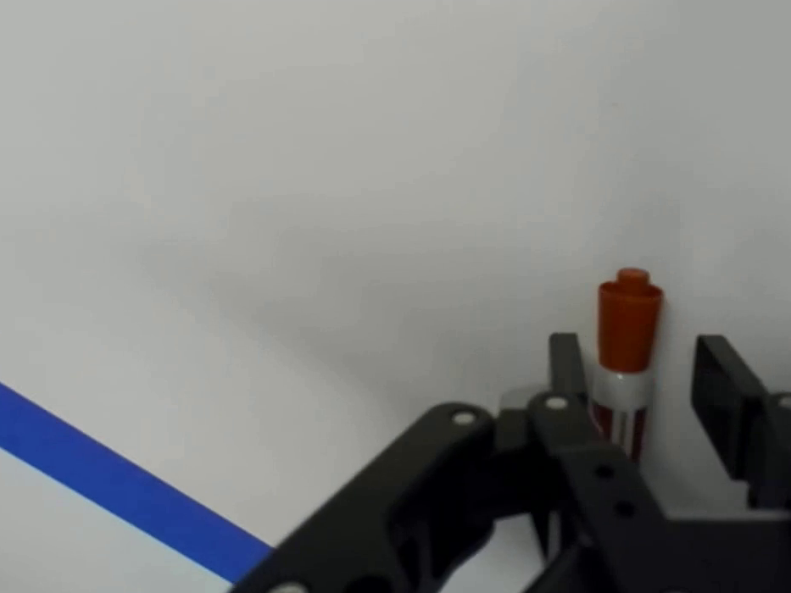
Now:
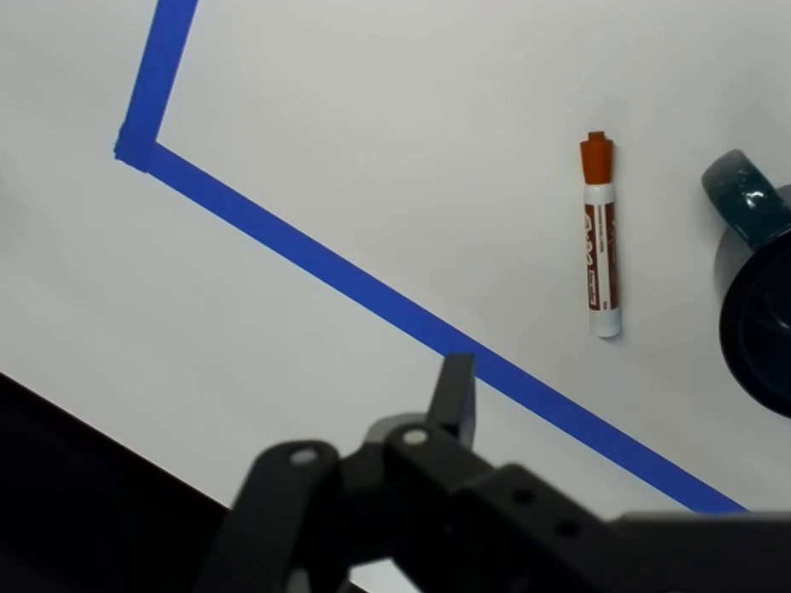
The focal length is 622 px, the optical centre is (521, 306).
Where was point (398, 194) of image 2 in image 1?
[210, 333]
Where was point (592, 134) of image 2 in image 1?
[625, 274]
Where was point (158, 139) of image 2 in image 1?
out of view
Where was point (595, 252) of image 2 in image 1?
hidden
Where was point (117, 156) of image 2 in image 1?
out of view
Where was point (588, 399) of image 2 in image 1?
out of view
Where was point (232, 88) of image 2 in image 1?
out of view
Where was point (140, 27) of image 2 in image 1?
out of view
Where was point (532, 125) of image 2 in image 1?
[499, 237]
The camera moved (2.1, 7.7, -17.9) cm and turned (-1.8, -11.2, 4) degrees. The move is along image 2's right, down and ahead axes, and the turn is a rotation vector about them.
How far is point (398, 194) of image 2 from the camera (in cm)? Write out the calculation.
In image 1: (210, 333)
Lens distortion: small
With the camera's turn undone = (210, 333) rotated by (1.8, 11.2, -4) degrees = (352, 328)
Parallax in y = 328 - 194 = 134 px
Pixels from centre = 328 - 306 = 22 px
Depth = (focal length · move down - pixels from centre · move ahead) / parallax = (622 · 7.7 - 22 · (-17.9)) / 134 = (4789.4 - (-393.8)) / 134 = 5183.2 / 134 = 38.7 cm
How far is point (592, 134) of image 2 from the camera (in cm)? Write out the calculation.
In image 1: (625, 274)
Lens distortion: small
With the camera's turn undone = (625, 274) rotated by (1.8, 11.2, -4) degrees = (753, 240)
Parallax in x = 753 - 592 = 161 px
Pixels from centre = 753 - 521 = 232 px
Depth = (focal length · move right - pixels from centre · move ahead) / parallax = (622 · 2.1 - 232 · (-17.9)) / 161 = (1306.2 - (-4152.8)) / 161 = 5459 / 161 = 33.9 cm
